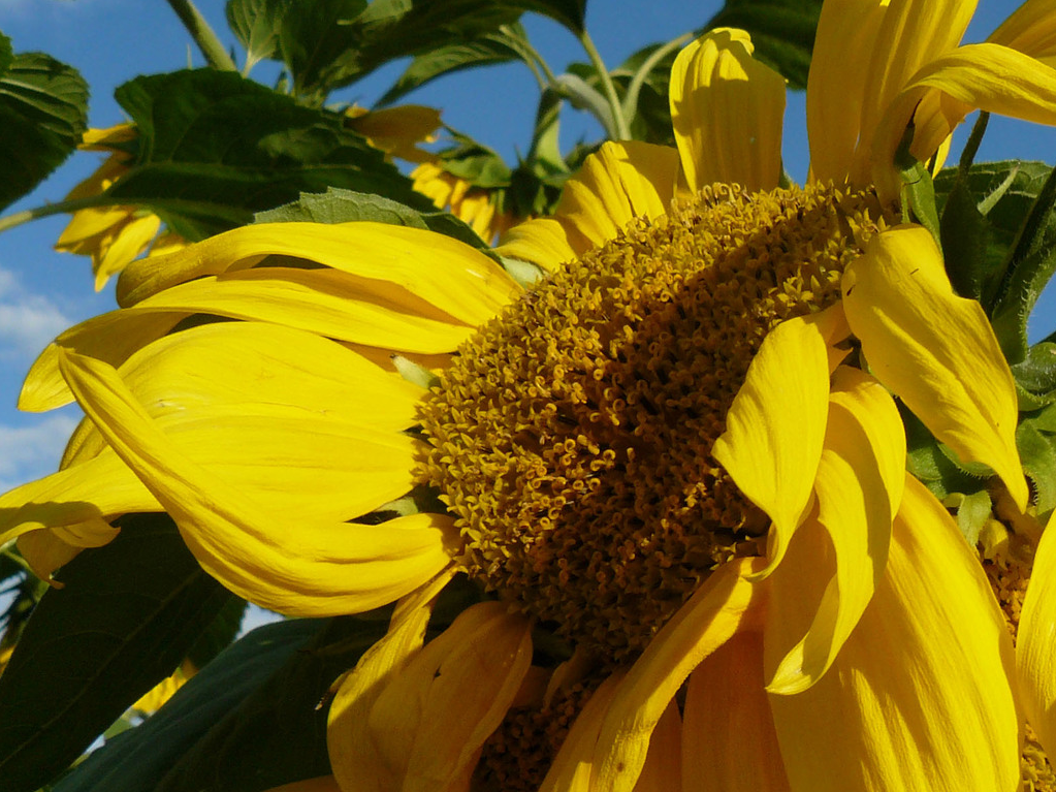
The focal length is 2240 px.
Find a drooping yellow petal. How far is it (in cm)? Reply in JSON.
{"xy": [921, 791], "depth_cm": 38.1}
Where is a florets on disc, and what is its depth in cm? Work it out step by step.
Location: (627, 408)
Edges: (501, 593), (786, 189)
Size in pixels = √((786 − 501)² + (593 − 189)²) = 494 px
Physical size ≈ 9.7 cm
Distance = focal length × physical size / size in pixels = 2240 × 9.7 / 494 = 44.0 cm
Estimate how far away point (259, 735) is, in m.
0.499
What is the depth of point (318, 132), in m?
0.674
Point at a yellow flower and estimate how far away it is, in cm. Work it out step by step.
Location: (113, 222)
Edges: (104, 127), (117, 272)
Size in pixels = √((117 − 104)² + (272 − 127)²) = 146 px
Physical size ≈ 6.2 cm
Distance = focal length × physical size / size in pixels = 2240 × 6.2 / 146 = 95.1 cm
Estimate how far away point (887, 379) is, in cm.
39.9
